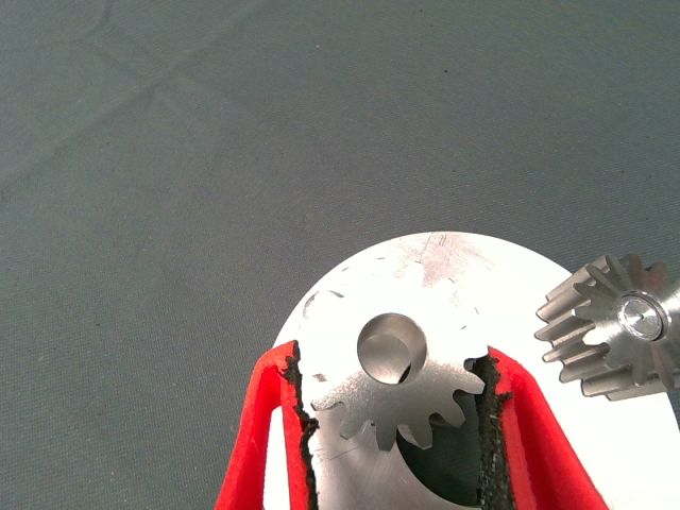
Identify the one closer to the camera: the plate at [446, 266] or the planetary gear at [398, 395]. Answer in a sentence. For the plate at [446, 266] versus the planetary gear at [398, 395], closer to the camera is the planetary gear.
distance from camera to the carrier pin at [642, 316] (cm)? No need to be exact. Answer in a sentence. By my estimate, the carrier pin at [642, 316] is 12 cm from the camera.
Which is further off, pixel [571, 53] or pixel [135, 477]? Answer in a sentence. For pixel [571, 53] versus pixel [135, 477], the deeper object is pixel [571, 53].
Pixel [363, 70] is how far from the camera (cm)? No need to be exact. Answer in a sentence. By my estimate, pixel [363, 70] is 20 cm from the camera.
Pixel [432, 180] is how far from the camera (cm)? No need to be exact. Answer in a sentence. In this image, the depth of pixel [432, 180] is roughly 17 cm.
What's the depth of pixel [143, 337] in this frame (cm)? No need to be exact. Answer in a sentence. Measured from the camera, pixel [143, 337] is 14 cm away.
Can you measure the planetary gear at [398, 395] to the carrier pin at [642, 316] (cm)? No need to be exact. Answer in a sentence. distance from the planetary gear at [398, 395] to the carrier pin at [642, 316] is roughly 8 cm
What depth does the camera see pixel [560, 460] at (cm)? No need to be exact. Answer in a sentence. The camera is separated from pixel [560, 460] by 7 cm.
